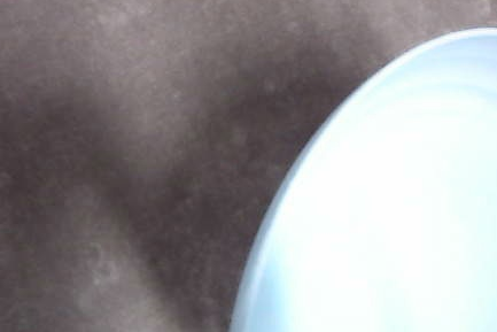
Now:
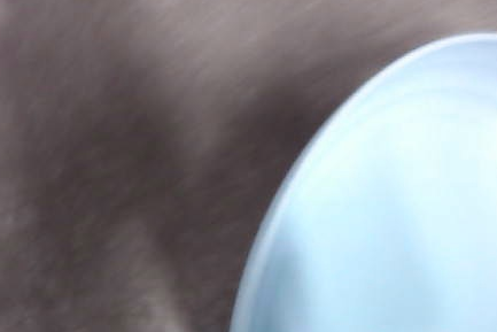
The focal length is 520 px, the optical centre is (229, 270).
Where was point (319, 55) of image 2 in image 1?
[233, 69]
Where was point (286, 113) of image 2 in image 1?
[208, 110]
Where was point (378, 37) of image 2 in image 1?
[277, 58]
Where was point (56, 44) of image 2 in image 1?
[30, 51]
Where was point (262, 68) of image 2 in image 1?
[190, 76]
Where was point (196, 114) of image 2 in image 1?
[139, 108]
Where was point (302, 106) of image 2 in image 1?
[220, 106]
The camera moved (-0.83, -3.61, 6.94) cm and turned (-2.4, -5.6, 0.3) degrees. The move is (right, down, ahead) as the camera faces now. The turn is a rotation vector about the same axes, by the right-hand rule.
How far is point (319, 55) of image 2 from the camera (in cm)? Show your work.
Match in image 1: (233, 69)
Lens distortion: small
Corrected for the turn = (233, 69) rotated by (2.4, 5.6, -0.3) degrees = (283, 42)
Disparity in x = 283 - 319 = -36 px
Pixels from centre = 283 - 229 = 54 px
Depth = (focal length × move right - pixels from centre × move ahead) / disparity = (520 × (-0.83) - 54 × 6.94) / (-36) = (-431.6 - 374.76) / (-36) = -806.36 / (-36) = 22.4 cm
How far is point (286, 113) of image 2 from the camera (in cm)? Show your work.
Match in image 1: (208, 110)
Lens distortion: small
Corrected for the turn = (208, 110) rotated by (2.4, 5.6, -0.3) degrees = (258, 86)
Disparity in x = 258 - 286 = -28 px
Pixels from centre = 258 - 229 = 29 px
Depth = (focal length × move right - pixels from centre × move ahead) / disparity = (520 × (-0.83) - 29 × 6.94) / (-28) = (-431.6 - 201.26) / (-28) = -632.86 / (-28) = 22.6 cm
